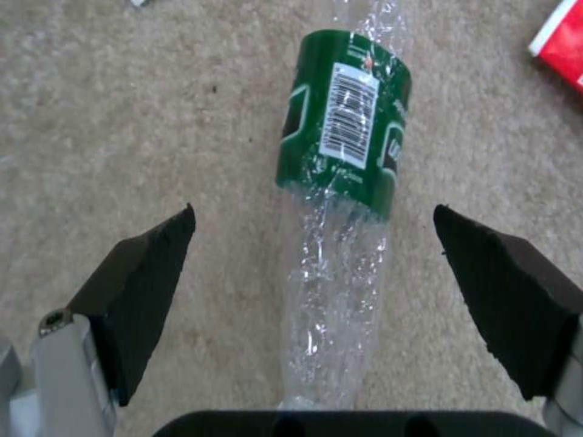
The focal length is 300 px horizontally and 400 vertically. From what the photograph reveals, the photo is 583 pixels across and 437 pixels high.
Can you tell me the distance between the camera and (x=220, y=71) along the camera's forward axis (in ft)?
0.599

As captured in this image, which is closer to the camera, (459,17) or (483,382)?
(483,382)

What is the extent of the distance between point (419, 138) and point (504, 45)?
0.085 meters

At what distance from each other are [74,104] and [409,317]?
0.217m

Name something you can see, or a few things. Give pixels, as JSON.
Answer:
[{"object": "green label", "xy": [343, 152]}]

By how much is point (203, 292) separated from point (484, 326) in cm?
13.0

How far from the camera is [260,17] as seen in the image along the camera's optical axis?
19.0 cm

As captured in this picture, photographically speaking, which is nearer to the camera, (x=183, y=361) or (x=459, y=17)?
(x=183, y=361)

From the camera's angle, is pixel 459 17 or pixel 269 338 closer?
pixel 269 338

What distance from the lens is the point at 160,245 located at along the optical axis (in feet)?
0.312

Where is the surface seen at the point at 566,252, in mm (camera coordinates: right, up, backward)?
(171, -15, -180)

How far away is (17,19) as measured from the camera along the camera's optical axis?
0.586 feet

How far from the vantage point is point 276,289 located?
6.56 inches

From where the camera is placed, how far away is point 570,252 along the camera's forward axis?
0.591 feet

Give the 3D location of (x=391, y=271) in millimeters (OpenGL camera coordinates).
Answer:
(58, -23, -171)

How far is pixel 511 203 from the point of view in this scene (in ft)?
0.599

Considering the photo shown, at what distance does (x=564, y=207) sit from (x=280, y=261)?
182 millimetres

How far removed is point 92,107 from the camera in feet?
0.570
